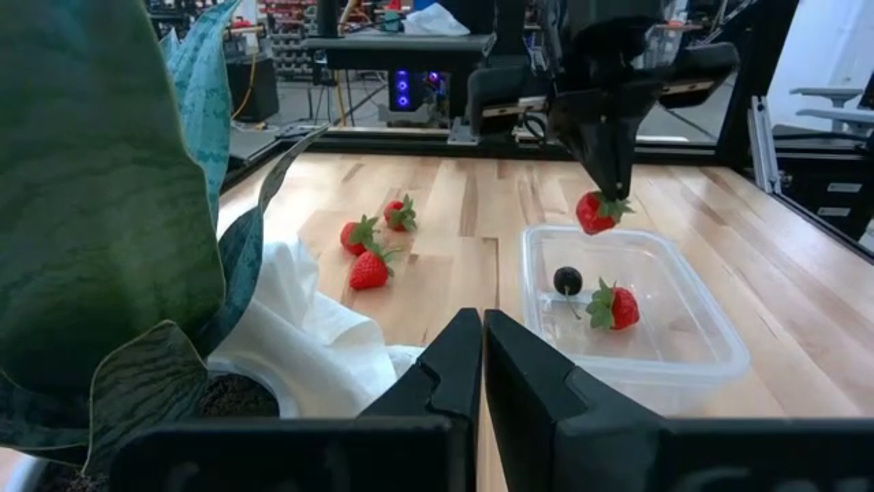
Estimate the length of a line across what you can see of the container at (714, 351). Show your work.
Real size: about 13.2 cm
Edges: (523, 302), (725, 315)
Size in pixels = sqrt((725 - 523)^2 + (315 - 302)^2) = 202 px
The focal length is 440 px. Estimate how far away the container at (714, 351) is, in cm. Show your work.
Depth = focal length * real size / size in pixels = 440 * 13.2 / 202 = 28.8 cm
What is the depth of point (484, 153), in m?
0.74
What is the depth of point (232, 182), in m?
0.61
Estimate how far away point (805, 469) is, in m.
0.04
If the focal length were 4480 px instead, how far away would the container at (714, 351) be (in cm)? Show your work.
Depth = focal length * real size / size in pixels = 4480 * 13.2 / 202 = 292.8 cm
